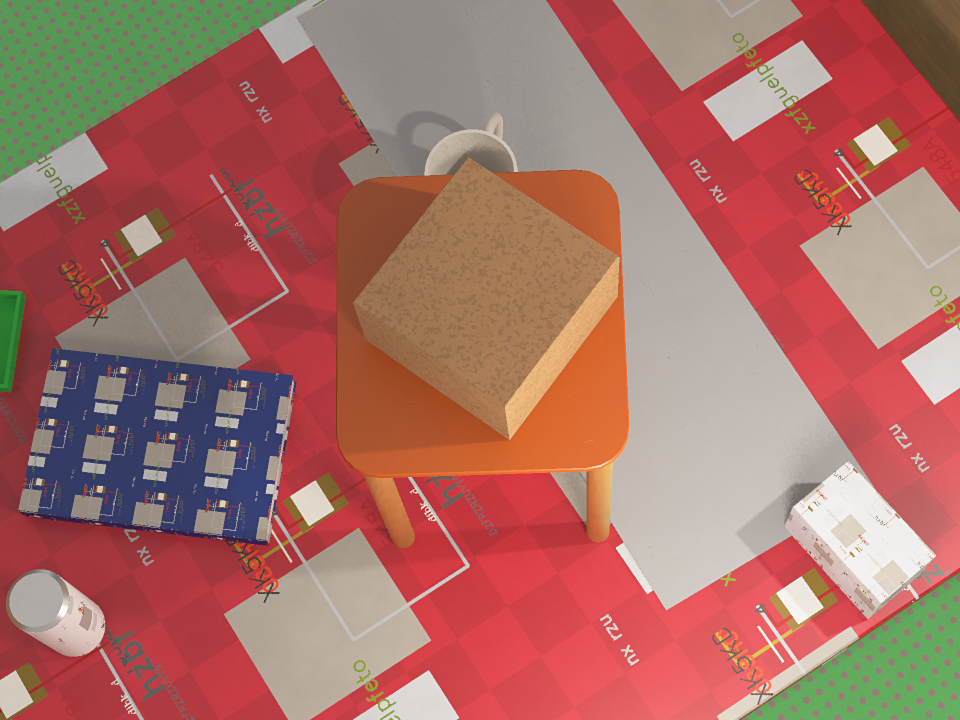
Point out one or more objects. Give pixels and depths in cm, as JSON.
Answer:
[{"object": "can", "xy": [55, 613], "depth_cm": 158.2}, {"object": "book", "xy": [159, 446], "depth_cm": 173.8}]

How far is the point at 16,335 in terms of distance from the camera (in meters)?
1.791

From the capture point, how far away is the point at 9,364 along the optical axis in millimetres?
1778

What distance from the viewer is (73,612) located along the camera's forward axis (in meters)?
1.605

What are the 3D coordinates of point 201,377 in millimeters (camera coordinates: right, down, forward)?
(-255, 16, 1756)

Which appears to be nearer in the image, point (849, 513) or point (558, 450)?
point (558, 450)

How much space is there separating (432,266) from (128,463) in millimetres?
489

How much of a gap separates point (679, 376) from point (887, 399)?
0.189 meters

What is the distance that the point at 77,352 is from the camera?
177.0 centimetres

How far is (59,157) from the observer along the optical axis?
1.855 m

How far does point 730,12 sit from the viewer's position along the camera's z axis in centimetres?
186.5

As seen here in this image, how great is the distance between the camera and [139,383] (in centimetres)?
175.8

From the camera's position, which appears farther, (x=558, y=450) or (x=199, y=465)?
(x=199, y=465)

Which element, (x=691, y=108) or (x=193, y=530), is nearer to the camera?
(x=193, y=530)

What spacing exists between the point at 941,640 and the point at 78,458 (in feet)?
4.309

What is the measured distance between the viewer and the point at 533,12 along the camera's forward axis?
6.150 ft

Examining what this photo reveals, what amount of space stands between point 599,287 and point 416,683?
480mm

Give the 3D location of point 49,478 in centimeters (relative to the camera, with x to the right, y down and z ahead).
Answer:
(-38.9, 10.7, 173.4)
